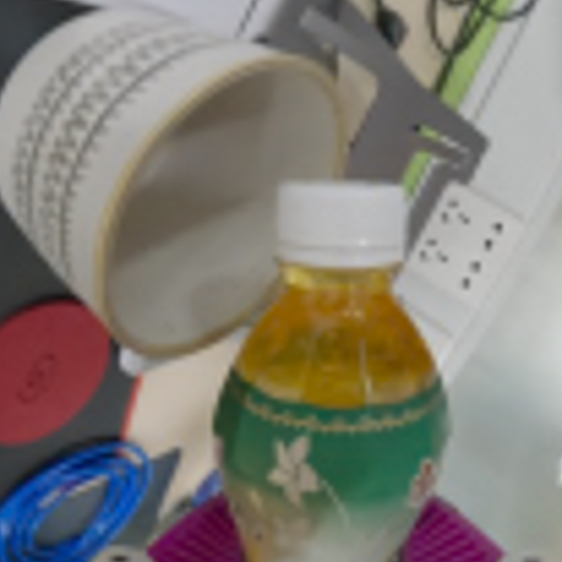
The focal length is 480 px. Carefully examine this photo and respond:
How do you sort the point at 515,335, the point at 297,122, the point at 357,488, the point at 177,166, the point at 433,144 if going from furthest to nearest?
the point at 515,335 → the point at 433,144 → the point at 177,166 → the point at 297,122 → the point at 357,488

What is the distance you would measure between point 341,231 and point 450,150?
0.871 ft

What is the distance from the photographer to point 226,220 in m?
0.167

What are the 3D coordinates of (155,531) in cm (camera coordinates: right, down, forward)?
(-13.5, 25.6, 43.2)

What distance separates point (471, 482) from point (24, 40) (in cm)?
47.8

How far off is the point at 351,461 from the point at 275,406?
18 mm

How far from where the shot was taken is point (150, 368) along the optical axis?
265mm

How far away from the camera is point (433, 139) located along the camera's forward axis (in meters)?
0.320

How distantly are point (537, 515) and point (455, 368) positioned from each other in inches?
7.11

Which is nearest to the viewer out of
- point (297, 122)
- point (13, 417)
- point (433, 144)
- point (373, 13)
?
point (297, 122)

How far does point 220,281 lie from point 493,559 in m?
0.117

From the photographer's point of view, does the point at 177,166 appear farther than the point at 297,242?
Yes

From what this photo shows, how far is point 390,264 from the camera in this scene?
0.305ft

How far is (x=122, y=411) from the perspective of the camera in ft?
0.924

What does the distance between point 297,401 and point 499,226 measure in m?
0.331

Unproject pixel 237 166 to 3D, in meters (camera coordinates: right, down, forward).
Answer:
(-0.016, -0.040, 0.164)

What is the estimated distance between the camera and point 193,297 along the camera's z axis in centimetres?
15.3

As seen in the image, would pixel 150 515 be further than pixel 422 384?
Yes

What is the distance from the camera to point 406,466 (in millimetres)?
86

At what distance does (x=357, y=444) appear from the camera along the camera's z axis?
83 mm

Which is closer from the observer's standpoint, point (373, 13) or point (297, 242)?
point (297, 242)

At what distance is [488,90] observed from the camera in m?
0.358

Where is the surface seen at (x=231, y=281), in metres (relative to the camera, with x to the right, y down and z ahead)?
(-0.016, 0.000, 0.159)
